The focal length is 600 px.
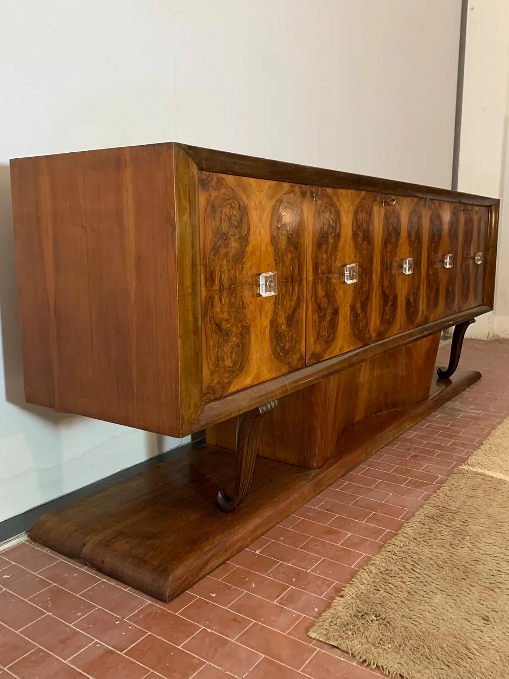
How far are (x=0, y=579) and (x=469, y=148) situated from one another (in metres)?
4.16

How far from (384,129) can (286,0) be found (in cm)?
106

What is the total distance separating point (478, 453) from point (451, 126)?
2.90 metres

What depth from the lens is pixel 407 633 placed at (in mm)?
1211

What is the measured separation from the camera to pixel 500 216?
450 centimetres

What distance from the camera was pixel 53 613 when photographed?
51.0 inches

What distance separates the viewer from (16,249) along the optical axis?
56.5 inches

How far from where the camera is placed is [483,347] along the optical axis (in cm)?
417

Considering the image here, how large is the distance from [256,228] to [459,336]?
188cm

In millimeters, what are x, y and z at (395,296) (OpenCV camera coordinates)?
(494, -152, 2105)

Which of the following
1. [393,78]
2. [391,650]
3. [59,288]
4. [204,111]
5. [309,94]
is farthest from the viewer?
[393,78]

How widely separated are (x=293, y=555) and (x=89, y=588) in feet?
1.64

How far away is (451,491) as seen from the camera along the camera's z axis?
1.88 m

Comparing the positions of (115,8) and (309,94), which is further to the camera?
(309,94)

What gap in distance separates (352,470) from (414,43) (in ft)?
8.97

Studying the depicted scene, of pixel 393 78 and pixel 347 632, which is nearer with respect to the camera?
pixel 347 632

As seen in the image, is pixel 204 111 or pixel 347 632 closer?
pixel 347 632

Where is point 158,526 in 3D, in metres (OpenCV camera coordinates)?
(-0.25, 0.48, 1.55)

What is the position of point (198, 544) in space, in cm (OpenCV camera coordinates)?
(-14, 50, 146)

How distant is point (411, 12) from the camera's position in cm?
349

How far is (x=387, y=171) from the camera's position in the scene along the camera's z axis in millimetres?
3355

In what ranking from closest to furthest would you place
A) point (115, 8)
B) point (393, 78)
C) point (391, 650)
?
point (391, 650) < point (115, 8) < point (393, 78)

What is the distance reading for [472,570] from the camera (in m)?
1.45
